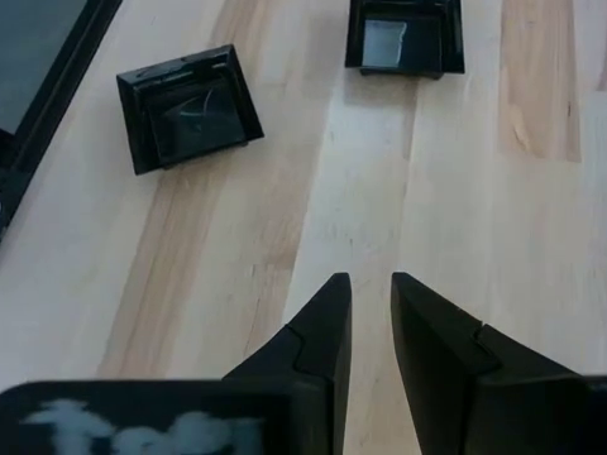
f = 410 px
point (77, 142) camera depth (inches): 9
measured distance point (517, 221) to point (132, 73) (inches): 8
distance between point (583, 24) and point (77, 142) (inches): 12
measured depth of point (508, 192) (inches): 8
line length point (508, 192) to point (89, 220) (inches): 8
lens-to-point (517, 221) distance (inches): 8
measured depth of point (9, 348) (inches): 8
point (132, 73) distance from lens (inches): 9
